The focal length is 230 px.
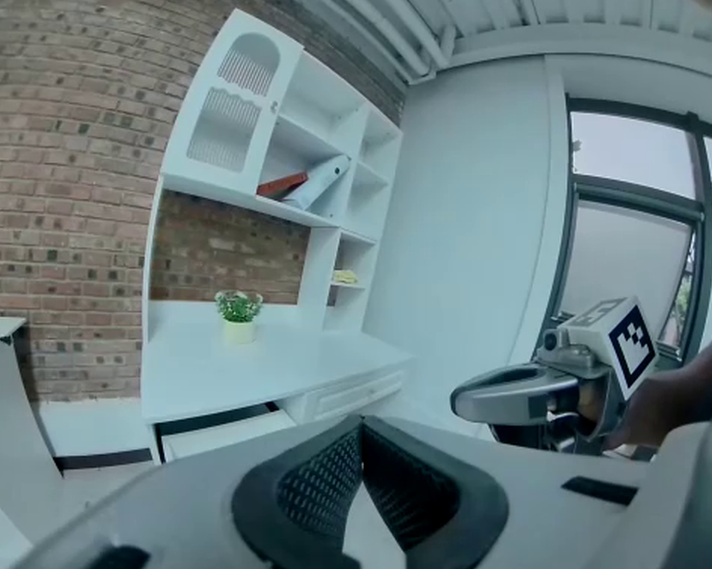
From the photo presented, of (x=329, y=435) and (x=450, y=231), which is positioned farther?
(x=450, y=231)

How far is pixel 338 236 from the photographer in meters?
1.01

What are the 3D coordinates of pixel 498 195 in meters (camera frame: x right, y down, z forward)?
(0.757, -0.487, 1.074)

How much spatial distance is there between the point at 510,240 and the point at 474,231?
197 millimetres

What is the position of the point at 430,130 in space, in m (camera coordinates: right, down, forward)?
(0.499, -1.050, 1.363)

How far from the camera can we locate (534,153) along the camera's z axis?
94.5 centimetres

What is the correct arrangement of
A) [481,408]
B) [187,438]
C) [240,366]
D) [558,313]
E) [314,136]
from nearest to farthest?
1. [481,408]
2. [187,438]
3. [240,366]
4. [314,136]
5. [558,313]

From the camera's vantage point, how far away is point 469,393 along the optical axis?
0.16 meters

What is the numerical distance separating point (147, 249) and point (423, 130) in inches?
66.09

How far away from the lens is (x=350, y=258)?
1.30 metres

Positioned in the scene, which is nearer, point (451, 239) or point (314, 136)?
point (314, 136)

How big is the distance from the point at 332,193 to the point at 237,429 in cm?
98.3

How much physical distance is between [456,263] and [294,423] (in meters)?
1.09

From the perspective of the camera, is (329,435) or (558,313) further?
(558,313)

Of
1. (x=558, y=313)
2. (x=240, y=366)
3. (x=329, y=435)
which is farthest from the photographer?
(x=558, y=313)

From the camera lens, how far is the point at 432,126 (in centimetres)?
135.7

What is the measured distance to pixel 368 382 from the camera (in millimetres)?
792

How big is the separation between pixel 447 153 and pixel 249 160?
1171 millimetres

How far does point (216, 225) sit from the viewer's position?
89.9 centimetres

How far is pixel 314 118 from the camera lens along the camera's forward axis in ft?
3.37

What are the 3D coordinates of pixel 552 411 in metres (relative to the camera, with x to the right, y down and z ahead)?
(0.152, 0.095, 0.127)

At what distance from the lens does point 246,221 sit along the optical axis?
0.99 metres

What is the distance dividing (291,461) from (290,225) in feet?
3.94
